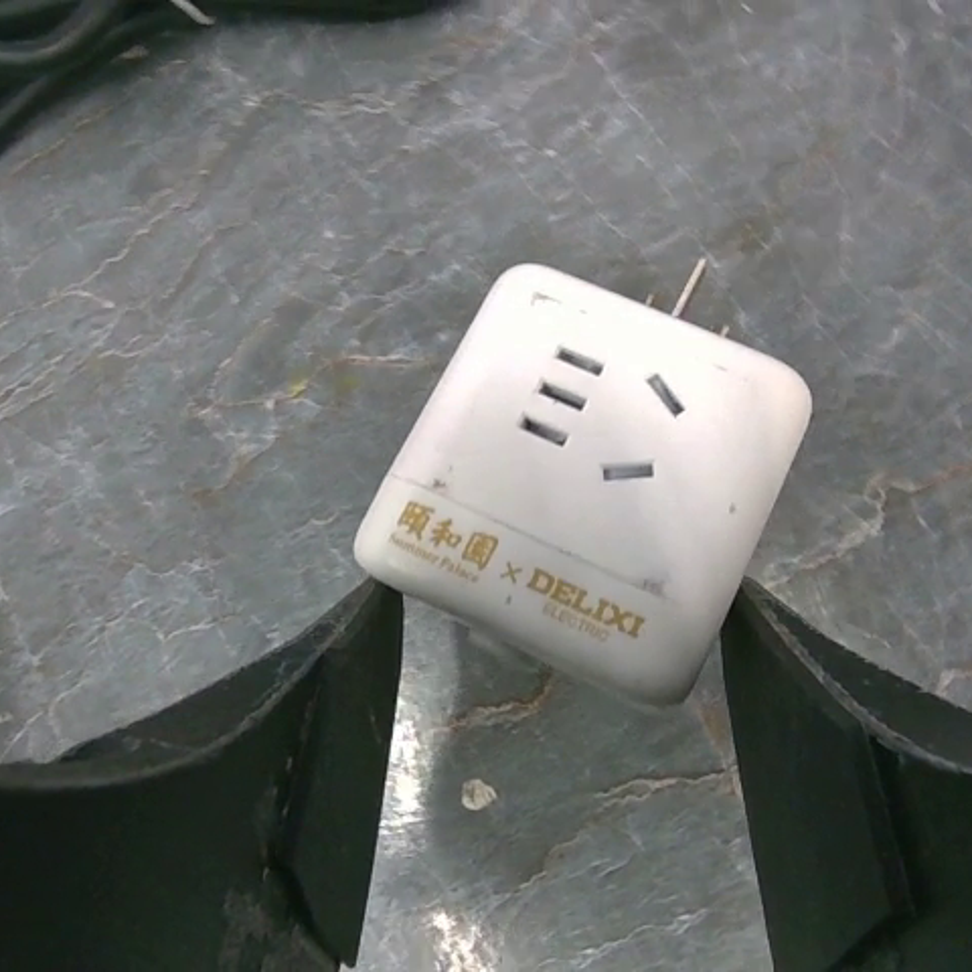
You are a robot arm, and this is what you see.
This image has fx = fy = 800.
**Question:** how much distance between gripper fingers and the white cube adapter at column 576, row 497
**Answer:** 0.034 meters

